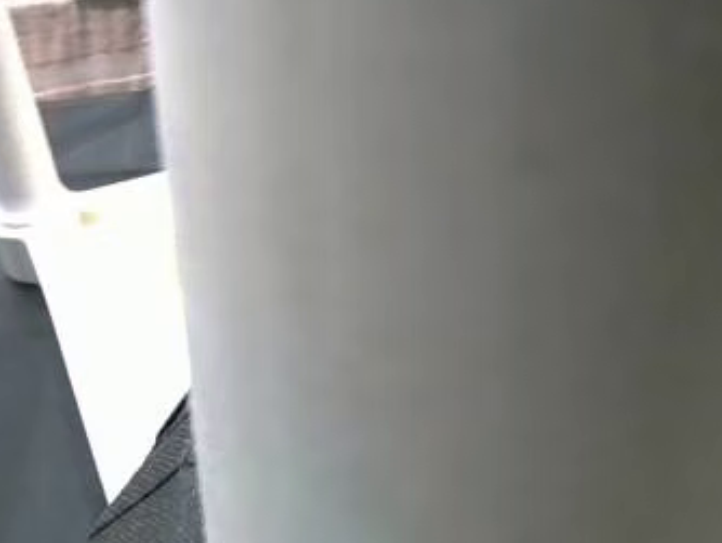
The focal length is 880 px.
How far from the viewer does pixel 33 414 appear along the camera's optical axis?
0.414m

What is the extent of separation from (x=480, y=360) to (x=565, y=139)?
0.012 m

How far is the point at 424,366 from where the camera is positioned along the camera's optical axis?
47 millimetres

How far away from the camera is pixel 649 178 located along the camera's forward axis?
0.041m

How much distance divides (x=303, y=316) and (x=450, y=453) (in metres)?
0.011

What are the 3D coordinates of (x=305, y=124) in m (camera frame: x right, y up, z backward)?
(-0.003, 0.007, -0.043)

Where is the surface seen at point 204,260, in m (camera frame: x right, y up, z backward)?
(-0.009, 0.001, -0.051)

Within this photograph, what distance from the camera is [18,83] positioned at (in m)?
0.466

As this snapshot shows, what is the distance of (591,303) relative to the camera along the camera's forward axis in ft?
0.144

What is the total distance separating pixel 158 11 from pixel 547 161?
2.3 centimetres

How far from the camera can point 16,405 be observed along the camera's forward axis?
0.421m

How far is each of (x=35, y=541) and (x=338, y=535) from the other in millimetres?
338

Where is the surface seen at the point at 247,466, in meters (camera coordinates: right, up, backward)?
(-0.007, -0.012, -0.056)

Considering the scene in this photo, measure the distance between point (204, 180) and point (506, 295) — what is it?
0.018m

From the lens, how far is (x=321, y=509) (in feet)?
0.174

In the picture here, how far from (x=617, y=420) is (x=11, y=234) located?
1.625 feet

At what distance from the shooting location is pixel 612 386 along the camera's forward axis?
4.6cm

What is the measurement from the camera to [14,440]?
40.1 cm
